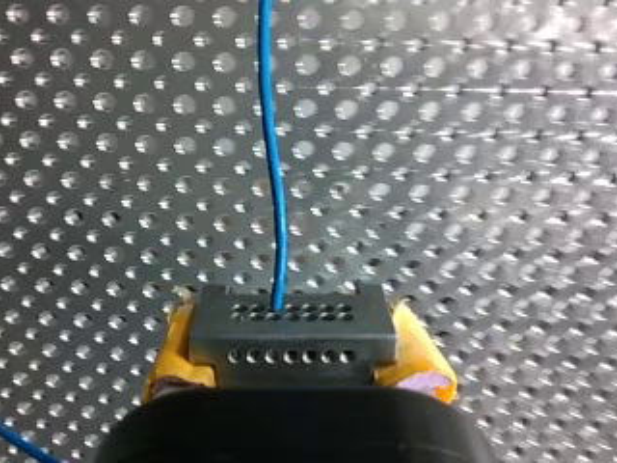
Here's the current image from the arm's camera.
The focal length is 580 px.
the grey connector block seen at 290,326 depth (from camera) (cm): 12
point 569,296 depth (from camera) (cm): 31
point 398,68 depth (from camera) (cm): 28
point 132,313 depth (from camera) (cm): 32
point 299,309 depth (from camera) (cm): 12
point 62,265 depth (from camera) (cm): 31
